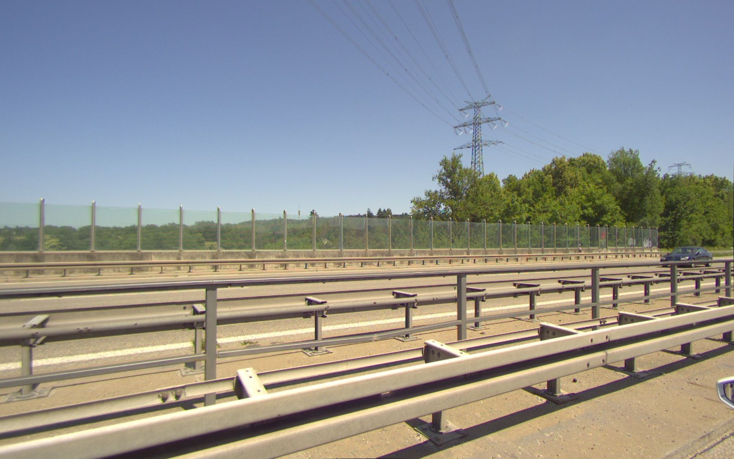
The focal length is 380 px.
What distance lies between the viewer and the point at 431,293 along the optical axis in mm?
5509

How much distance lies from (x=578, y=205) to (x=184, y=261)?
47.5 m

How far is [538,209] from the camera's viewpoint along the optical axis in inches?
1943

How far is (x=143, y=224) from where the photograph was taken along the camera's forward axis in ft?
66.6

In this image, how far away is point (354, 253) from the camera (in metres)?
26.7

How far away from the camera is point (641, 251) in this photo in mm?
45116

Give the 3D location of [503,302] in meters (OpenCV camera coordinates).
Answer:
(3.24, 1.63, 9.11)

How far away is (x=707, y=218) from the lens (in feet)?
234

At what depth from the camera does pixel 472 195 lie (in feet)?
198

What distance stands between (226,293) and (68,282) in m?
8.67

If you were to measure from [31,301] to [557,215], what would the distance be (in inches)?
1795

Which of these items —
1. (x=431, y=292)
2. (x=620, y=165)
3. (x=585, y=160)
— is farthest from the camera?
(x=585, y=160)

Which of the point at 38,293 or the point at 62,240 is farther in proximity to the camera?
the point at 62,240

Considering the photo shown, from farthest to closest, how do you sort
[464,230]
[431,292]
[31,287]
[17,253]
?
[464,230], [17,253], [31,287], [431,292]

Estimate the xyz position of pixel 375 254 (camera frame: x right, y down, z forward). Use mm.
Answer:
(410, 1508, 25974)

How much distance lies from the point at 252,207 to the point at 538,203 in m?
39.2

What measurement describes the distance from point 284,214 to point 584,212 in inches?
1605

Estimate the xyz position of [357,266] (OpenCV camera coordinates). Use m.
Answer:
(-0.84, 2.14, 24.69)

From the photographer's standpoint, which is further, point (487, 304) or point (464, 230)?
point (464, 230)

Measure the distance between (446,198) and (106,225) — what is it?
152 ft

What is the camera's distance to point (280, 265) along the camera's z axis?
2358 centimetres

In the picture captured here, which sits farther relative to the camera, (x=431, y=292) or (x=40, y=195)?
(x=40, y=195)

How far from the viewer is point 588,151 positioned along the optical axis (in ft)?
248
